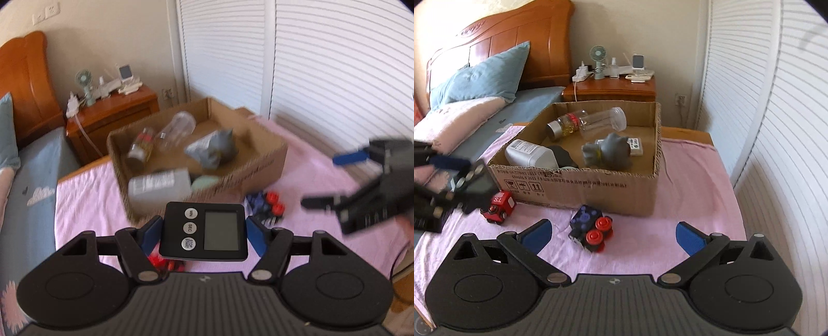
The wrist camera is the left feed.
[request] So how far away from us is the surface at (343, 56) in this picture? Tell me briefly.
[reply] 0.34 m or so.
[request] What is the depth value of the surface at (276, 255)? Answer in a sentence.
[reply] It's roughly 0.07 m from the lens.
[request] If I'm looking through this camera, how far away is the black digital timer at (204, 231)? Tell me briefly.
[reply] About 0.14 m from the camera.
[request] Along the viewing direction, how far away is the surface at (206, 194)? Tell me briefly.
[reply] Close to 0.23 m.
